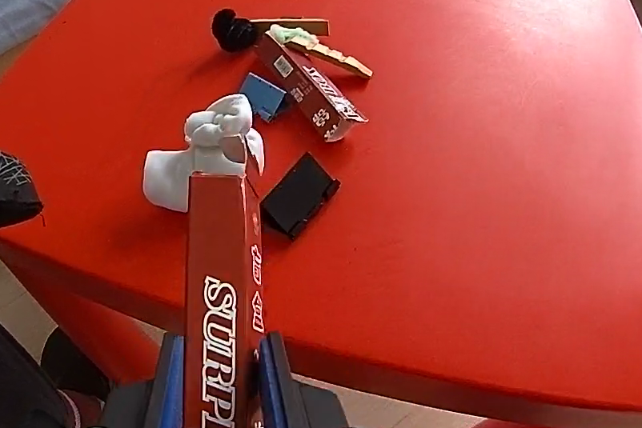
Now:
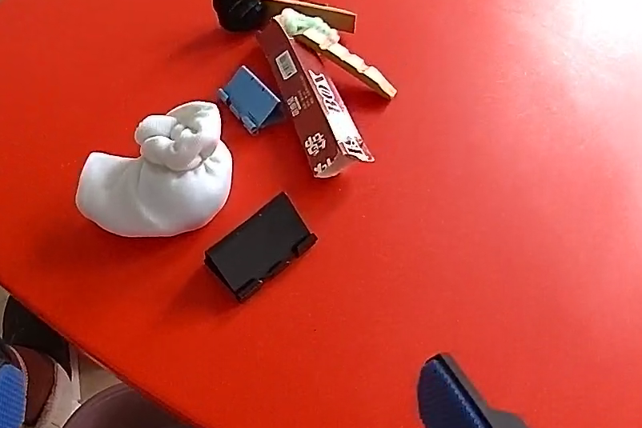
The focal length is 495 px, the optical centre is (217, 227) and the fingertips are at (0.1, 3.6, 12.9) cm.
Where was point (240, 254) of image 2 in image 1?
[284, 203]
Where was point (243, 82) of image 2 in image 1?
[253, 84]
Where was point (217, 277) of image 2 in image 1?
[270, 224]
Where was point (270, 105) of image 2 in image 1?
[278, 97]
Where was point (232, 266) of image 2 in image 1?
[281, 213]
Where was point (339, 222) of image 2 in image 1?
[351, 170]
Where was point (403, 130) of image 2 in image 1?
[384, 99]
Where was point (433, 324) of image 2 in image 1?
[445, 229]
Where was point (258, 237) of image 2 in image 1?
[295, 188]
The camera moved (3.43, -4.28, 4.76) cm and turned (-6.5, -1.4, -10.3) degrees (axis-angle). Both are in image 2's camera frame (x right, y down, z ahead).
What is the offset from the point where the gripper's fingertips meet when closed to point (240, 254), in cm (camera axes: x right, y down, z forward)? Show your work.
Same point in image 1: (284, 203)
Lens distortion: small
Without the rotation = (284, 203) rotated by (6.5, 1.4, 10.3) degrees = (305, 160)
Shift in y = 160 − 254 = -94 px
Pixels from centre = 160 − 227 = -67 px
Depth = (focal length × move down − pixels from centre × move ahead) / shift = (495 × (-4.28) − (-67) × 4.76) / (-94) = (-2118.6 − (-318.92)) / (-94) = -1799.68 / (-94) = 19.1 cm
Right of the camera = (x − centre x) × depth / focal length = (240 − 217) × 19.1 / 495 = 0.9 cm
Down from the camera = (y − centre y) × depth / focal length = (254 − 227) × 19.1 / 495 = 1.0 cm
Offset = (right, down, depth) − fingertips = (0.9, 1.0, 19.1) − (0.1, 3.6, 12.9) = (0.8, -2.6, 6.2) cm
Between the fingers? no
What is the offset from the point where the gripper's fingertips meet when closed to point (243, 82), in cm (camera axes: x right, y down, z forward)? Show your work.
Same point in image 1: (253, 84)
Lens distortion: small
Without the rotation = (253, 84) rotated by (6.5, 1.4, 10.3) degrees = (298, 31)
Shift in x = 298 − 243 = 55 px
Pixels from centre = 298 − 217 = 81 px
Depth = (focal length × move right − pixels from centre × move ahead) / shift = (495 × 3.43 − 81 × 4.76) / 55 = (1697.85 − 385.56) / 55 = 1312.29 / 55 = 23.9 cm
Right of the camera ≈ 1.3 cm
Down from the camera ≈ -7.2 cm
Offset = (right, down, depth) − fingertips = (1.3, -7.2, 23.9) − (0.1, 3.6, 12.9) = (1.2, -10.8, 11.0) cm
Between the fingers? no
